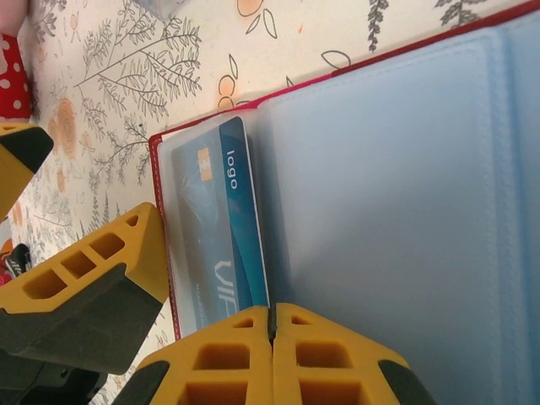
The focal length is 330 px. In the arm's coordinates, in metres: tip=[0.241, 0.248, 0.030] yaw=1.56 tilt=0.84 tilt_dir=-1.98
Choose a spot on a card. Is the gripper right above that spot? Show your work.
Card: at (222, 224)
Where the gripper would land: (300, 309)
Error right in the picture ≈ -0.025 m
Error up in the picture ≈ 0.024 m
Picture right, in the arm's axes = (cos(yaw), sin(yaw)) = (cos(1.56), sin(1.56)) = (0.011, 1.000)
Picture up, in the arm's axes = (-sin(yaw), cos(yaw)) = (-1.000, 0.011)
Move = error right × picture right + error up × picture up = -0.025 × (0.011, 1.000) + 0.024 × (-1.000, 0.011) = (-0.024, -0.025) m
New position = tip + move = (0.241, 0.248) + (-0.024, -0.025) = (0.217, 0.223) m
Distance to move = √((-0.024)² + (-0.025)²) = 0.035 m
Lined up (within 0.02 m)? 0.035 ≥ 0.02, so no
